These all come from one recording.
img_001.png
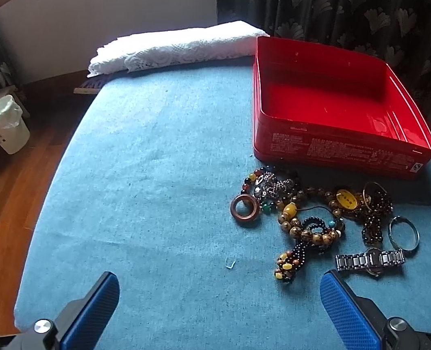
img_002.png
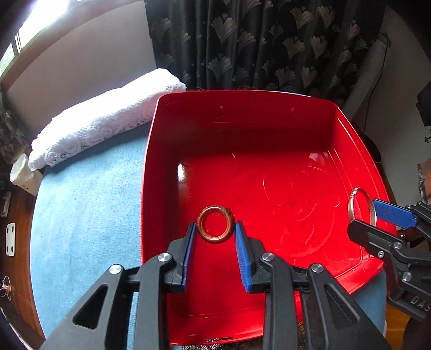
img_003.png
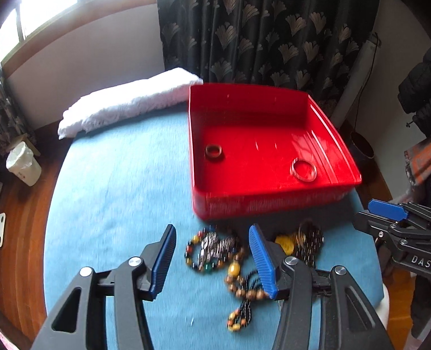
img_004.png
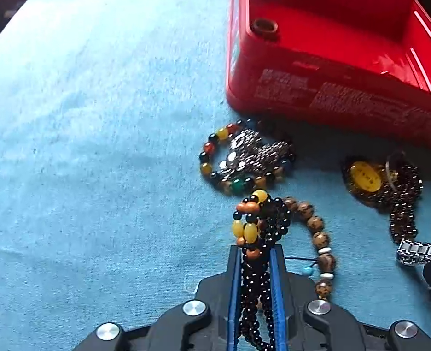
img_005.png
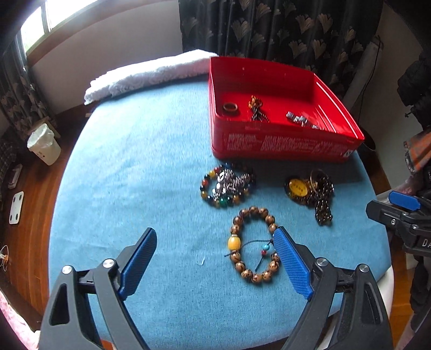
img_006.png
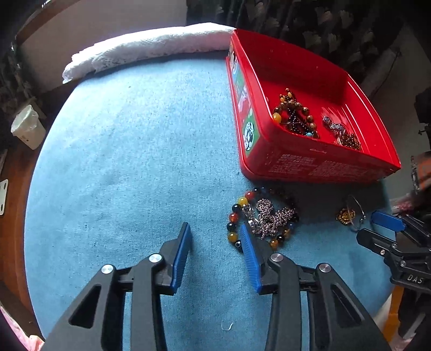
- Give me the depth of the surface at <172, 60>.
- 214 millimeters
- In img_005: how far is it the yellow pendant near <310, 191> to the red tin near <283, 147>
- 70 millimeters
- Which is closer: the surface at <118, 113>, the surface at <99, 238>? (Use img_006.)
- the surface at <99, 238>
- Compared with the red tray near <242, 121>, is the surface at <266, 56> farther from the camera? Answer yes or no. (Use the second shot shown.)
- yes
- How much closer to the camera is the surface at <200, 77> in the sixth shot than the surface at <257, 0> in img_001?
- 555 millimeters
